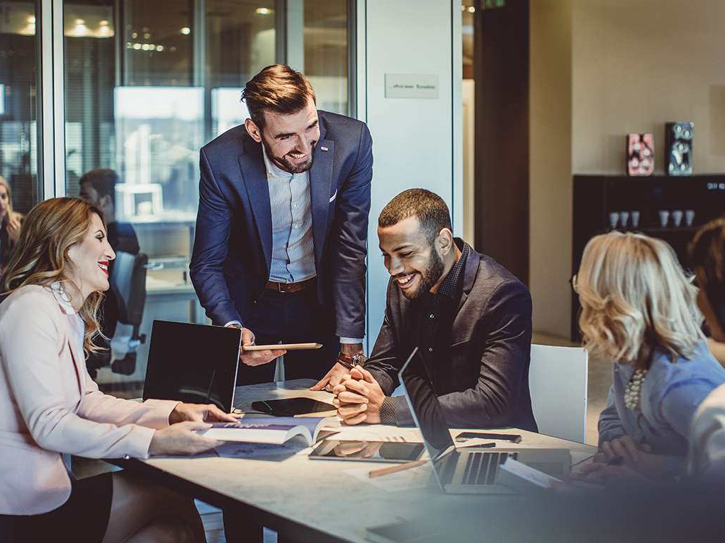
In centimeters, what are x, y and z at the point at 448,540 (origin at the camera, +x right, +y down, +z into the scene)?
(14, 45, 127)

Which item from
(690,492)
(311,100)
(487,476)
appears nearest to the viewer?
(690,492)

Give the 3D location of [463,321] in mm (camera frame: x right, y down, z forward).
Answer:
(295, 148, 2246)

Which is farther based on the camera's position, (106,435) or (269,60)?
(269,60)

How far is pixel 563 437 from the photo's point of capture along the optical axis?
236cm

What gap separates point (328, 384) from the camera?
249 cm

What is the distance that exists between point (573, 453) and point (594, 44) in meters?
6.57

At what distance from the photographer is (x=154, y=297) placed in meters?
4.20

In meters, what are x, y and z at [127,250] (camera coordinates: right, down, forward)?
(-1.26, -0.11, 4.08)

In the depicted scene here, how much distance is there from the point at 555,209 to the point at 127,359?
500 centimetres

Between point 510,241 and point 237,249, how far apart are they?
19.3 ft

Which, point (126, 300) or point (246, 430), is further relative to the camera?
point (126, 300)

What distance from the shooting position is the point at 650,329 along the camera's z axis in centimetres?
164

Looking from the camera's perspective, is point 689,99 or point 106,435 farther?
point 689,99

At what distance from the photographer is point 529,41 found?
7.88m

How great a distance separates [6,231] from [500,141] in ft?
19.0

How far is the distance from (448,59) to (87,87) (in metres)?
1.82

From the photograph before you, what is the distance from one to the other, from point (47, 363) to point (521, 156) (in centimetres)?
690

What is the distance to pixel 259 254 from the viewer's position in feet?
9.07

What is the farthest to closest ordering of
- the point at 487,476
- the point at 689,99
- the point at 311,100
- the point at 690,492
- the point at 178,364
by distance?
1. the point at 689,99
2. the point at 311,100
3. the point at 178,364
4. the point at 487,476
5. the point at 690,492

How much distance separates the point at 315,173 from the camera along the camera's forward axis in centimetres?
276

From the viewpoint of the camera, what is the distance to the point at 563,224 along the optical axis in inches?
302

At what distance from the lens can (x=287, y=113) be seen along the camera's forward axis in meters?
2.50
